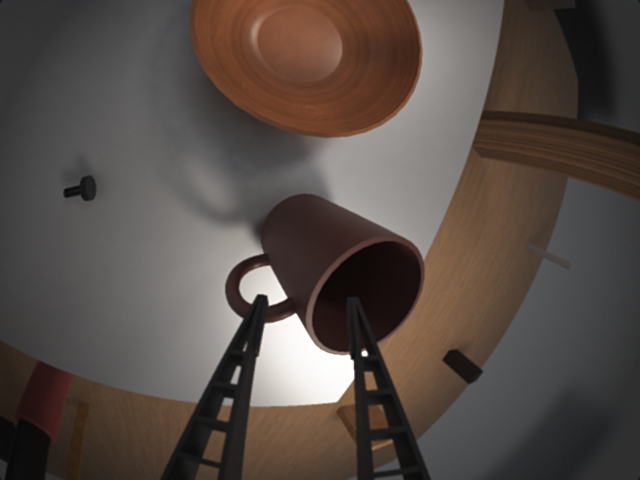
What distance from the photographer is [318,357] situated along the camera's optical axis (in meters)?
0.290

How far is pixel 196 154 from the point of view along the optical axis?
163mm

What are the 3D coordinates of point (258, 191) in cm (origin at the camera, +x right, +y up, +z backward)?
(-5.0, 3.9, -19.3)

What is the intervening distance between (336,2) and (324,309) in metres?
0.259

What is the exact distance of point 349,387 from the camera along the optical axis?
160.1 centimetres

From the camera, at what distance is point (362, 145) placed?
21.5 cm

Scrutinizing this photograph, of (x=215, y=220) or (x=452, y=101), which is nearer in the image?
(x=215, y=220)

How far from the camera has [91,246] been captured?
0.145m

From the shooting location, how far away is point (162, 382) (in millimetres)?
213

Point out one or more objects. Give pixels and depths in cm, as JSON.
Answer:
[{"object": "mug", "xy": [314, 252], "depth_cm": 12.3}, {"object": "bolt", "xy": [82, 189], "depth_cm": 11.6}, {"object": "bowl", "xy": [311, 60], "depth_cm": 16.6}]

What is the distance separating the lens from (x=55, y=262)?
13.0 centimetres

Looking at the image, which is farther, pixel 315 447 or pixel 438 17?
pixel 315 447

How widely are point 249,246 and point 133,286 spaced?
0.114 m

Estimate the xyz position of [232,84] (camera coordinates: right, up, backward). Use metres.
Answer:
(-0.055, 0.097, -0.127)

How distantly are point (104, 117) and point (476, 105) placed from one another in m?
0.413

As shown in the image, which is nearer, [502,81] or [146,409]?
[146,409]

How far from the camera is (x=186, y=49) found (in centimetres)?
12.8

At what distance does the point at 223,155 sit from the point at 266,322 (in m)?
0.126
